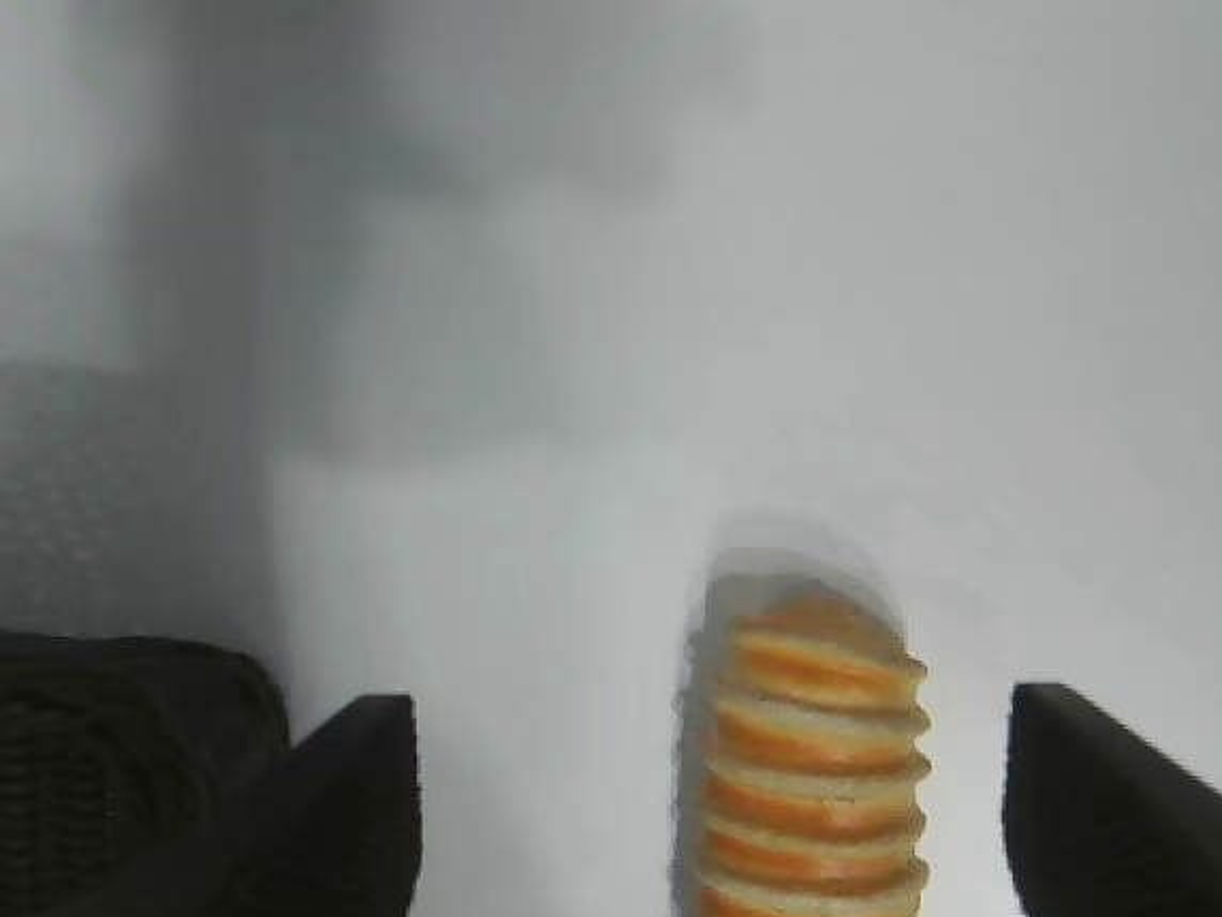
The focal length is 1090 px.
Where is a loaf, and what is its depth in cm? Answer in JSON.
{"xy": [815, 824], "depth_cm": 26.5}
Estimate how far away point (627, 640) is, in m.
0.298
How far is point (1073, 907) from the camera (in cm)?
10.4
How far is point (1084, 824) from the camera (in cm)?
10.1
